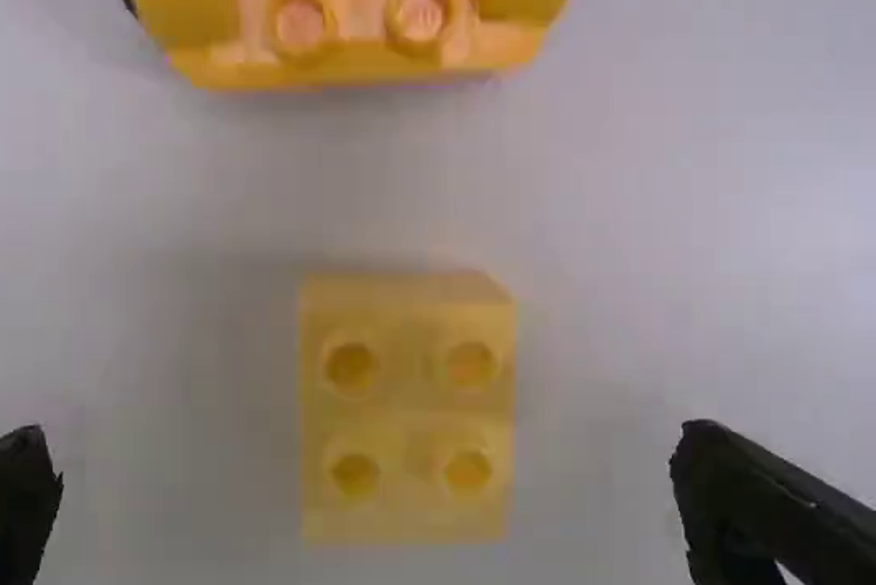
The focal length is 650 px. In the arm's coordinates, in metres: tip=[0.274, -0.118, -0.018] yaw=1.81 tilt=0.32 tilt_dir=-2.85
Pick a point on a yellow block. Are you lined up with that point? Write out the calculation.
Yellow block: at (407, 409)
Where the gripper would land: (366, 460)
Offset right in the image ≈ 0.006 m
Offset up in the image ≈ 0.008 m
Image right, in the arm's axes = (cos(yaw), sin(yaw)) = (cos(1.81), sin(1.81)) = (-0.237, 0.972)
Image up, in the arm's axes = (-sin(yaw), cos(yaw)) = (-0.972, -0.237)
Move = offset right × image right + offset up × image up = 0.006 × (-0.237, 0.972) + 0.008 × (-0.972, -0.237) = (-0.009, 0.004) m
Goal = tip + move = (0.274, -0.118) + (-0.009, 0.004) = (0.265, -0.114) m
Distance to move = √((-0.009)² + 0.004²) = 0.010 m
Lined up (within 0.02 m)? 0.010 < 0.02, so yes
